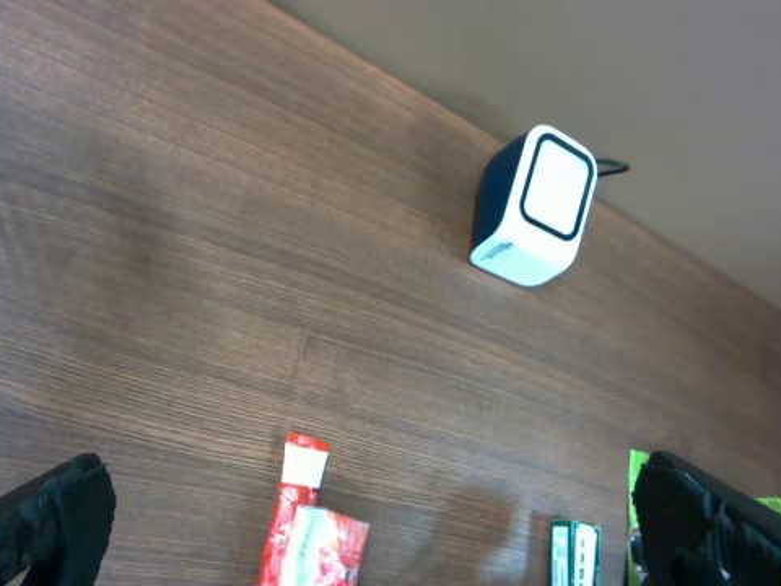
[request] Operator question: is the small green box located at (573,534) to the gripper's left in this view? True or false?
[reply] false
[request] Distance the end effector must still advance to draw even with the small green box located at (573,534)? Answer in cm. A rough figure will do.
[reply] 24 cm
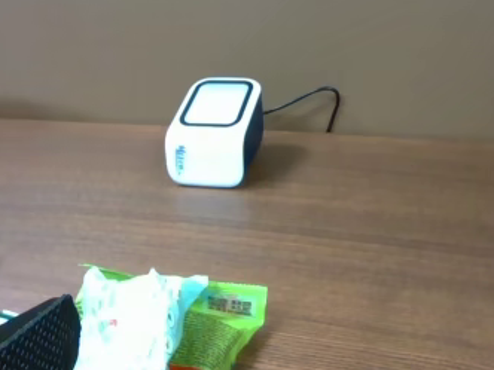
[request] Operator question: is the green packet located at (223,318) to the gripper's left in this view? True or false?
[reply] true
[request] Distance the end effector must still advance to draw even with the green packet located at (223,318)? Answer in cm. A rough figure will do.
[reply] 17 cm
